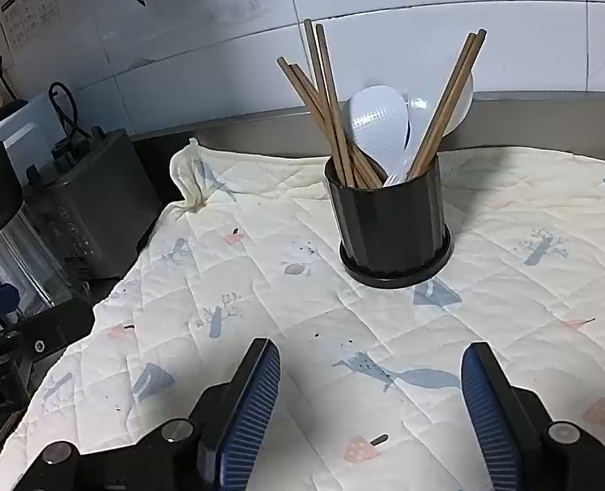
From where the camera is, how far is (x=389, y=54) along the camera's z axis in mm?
446

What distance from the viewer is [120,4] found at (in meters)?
0.506

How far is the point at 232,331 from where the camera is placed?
1.343 ft

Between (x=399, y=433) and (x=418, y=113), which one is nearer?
(x=399, y=433)

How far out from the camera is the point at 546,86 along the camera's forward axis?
0.399 metres

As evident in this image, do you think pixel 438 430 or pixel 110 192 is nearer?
pixel 438 430

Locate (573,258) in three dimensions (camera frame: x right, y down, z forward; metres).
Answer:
(0.258, 0.014, 0.348)

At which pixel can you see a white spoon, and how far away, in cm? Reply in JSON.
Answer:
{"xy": [380, 125], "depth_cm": 39.9}

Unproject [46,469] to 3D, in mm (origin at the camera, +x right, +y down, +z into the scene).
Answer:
(-55, 46, 68)

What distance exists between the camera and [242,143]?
0.565m

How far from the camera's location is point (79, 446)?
1.118ft

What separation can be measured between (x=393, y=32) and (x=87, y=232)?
44.3 centimetres

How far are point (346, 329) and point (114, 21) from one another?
54.1cm

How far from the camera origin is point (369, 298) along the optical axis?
1.294 ft

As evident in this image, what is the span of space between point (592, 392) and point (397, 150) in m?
0.282

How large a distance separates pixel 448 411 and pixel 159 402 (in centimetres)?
25.4

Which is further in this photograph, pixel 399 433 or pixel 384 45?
pixel 384 45

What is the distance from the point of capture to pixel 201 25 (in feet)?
1.624
